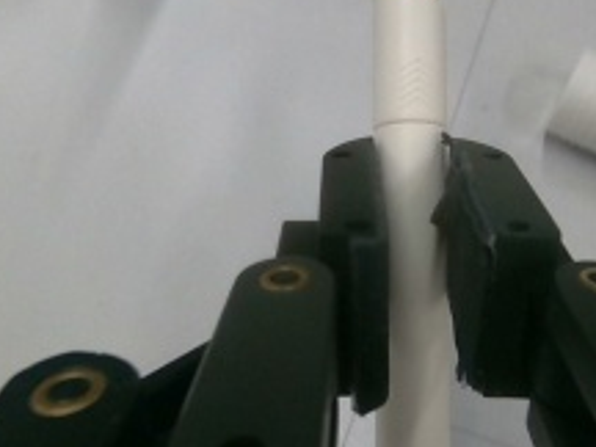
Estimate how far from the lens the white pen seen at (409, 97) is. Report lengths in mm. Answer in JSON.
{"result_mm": 99}
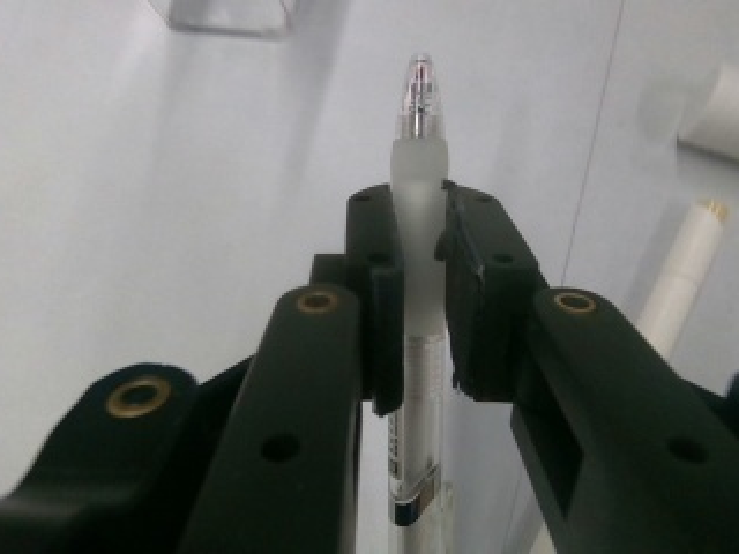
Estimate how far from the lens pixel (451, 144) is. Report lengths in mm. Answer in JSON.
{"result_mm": 190}
